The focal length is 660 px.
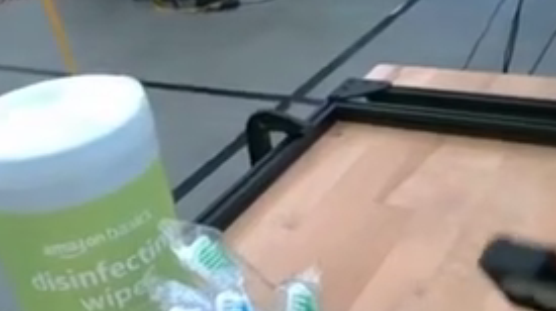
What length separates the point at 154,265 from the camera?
36.7 centimetres

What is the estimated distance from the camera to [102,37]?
4416 millimetres

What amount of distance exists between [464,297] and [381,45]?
3.209 metres

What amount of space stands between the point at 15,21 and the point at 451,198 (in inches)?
192.02

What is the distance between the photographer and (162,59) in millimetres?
3894

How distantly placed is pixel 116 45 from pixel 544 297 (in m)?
4.168

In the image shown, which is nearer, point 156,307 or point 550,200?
point 156,307

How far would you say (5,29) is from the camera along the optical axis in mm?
4726

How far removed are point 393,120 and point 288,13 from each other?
3710mm

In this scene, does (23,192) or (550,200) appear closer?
(23,192)

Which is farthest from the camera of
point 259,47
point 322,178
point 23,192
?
point 259,47

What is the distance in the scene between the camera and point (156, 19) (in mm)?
4644

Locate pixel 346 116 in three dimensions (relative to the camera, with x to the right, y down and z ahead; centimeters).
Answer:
(8.2, -4.5, 79.2)

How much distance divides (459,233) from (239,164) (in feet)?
6.763

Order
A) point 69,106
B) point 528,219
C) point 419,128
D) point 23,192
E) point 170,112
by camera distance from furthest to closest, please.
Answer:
point 170,112 > point 419,128 > point 528,219 > point 69,106 > point 23,192

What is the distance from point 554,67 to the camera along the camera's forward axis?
2999 mm

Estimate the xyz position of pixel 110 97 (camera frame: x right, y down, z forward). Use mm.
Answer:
(-91, -30, 364)

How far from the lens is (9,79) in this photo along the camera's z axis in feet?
12.304

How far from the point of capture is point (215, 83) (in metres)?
3.421

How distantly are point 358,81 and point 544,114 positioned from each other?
0.231 metres

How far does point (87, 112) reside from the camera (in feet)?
1.147

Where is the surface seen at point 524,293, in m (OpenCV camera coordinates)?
(0.123, 0.069, 0.319)
